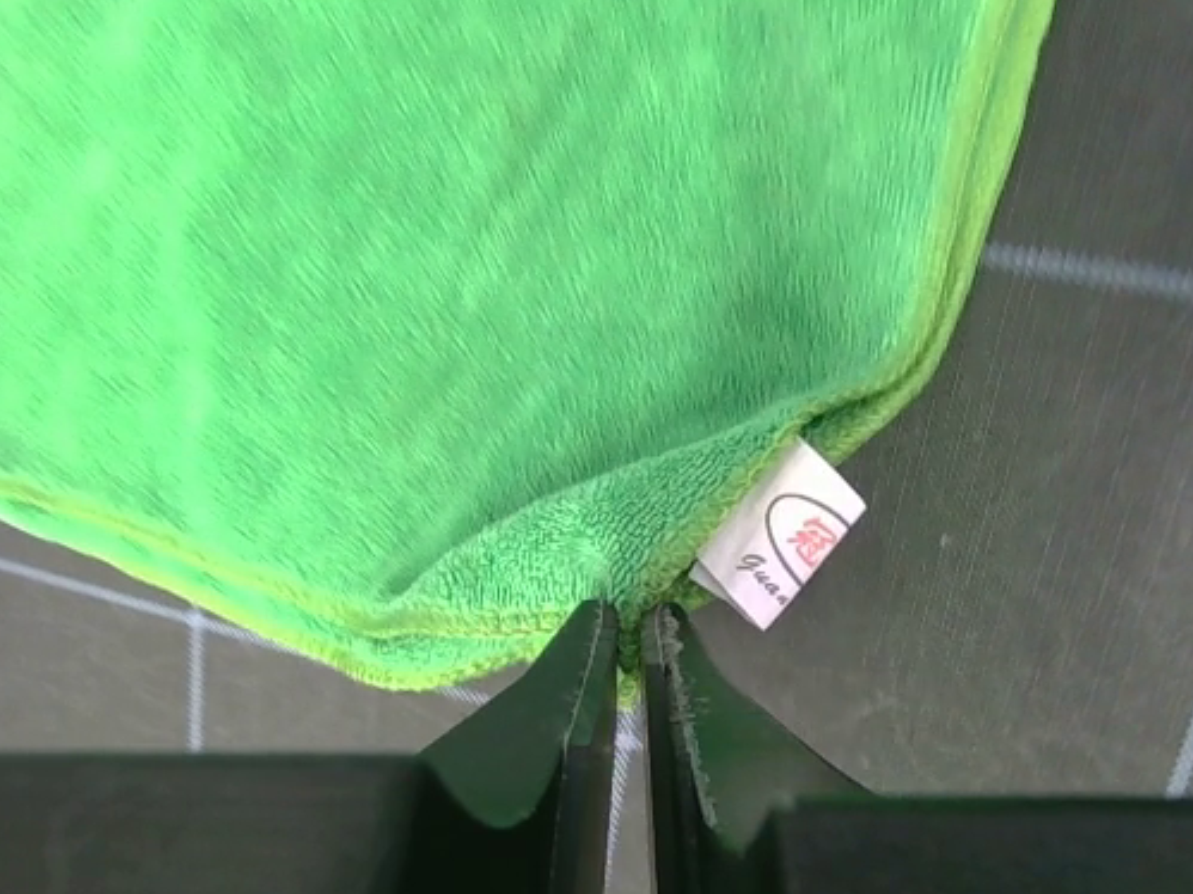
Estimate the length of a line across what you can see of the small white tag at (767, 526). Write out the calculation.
Actual span ≈ 1.6 cm
Edges: (739, 503), (816, 567)
Apparent span = √((816 - 739)² + (567 - 503)²) = 100 px
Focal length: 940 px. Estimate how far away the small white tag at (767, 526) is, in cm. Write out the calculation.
Depth = focal length · actual span / apparent span = 940 · 1.6 / 100 = 15.0 cm
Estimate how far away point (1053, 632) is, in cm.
17.0
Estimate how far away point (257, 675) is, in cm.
22.3
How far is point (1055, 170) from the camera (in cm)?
15.3
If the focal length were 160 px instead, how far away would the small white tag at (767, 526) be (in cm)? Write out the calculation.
Depth = focal length · actual span / apparent span = 160 · 1.6 / 100 = 2.6 cm
